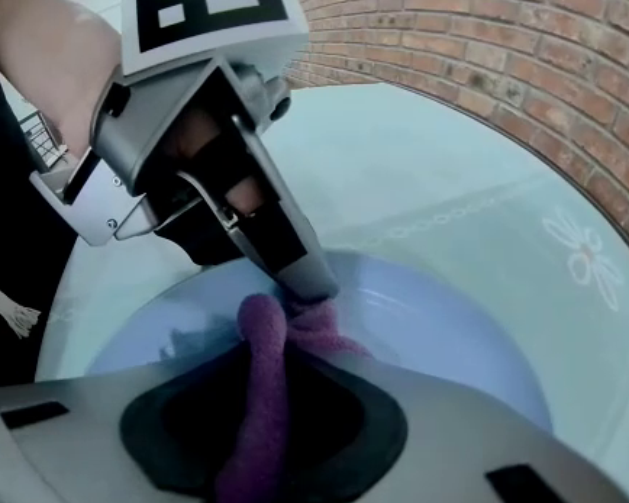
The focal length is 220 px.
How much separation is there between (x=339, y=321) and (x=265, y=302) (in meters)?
0.060

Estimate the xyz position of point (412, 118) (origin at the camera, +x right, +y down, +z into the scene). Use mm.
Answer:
(211, -266, 398)

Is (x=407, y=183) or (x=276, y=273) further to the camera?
(x=407, y=183)

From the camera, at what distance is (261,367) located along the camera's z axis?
7.5 cm

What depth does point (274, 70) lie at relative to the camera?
0.314ft

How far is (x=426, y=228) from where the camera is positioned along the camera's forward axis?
0.669ft

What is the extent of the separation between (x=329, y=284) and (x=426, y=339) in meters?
0.067

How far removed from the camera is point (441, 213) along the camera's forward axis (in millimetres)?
217

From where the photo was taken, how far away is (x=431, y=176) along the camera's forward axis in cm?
26.1

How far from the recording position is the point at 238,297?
12.1 centimetres

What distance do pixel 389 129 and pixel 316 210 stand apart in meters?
0.255

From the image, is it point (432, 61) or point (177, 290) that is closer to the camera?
point (177, 290)

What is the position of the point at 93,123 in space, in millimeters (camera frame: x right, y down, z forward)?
(-87, -51, 51)

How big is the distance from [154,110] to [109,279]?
6.58 inches

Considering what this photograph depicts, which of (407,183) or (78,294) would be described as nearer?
(78,294)

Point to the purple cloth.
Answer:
(254,425)

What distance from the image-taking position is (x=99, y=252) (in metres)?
0.157

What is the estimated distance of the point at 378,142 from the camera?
1.033ft
